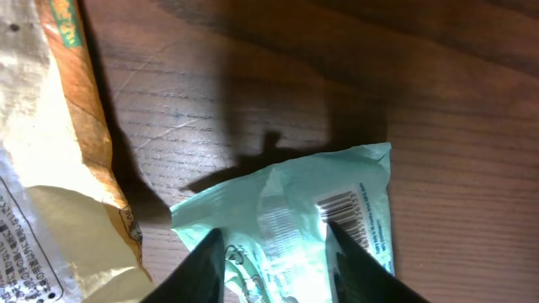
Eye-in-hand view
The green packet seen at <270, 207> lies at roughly 10cm from the camera.
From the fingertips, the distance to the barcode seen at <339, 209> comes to 3cm.
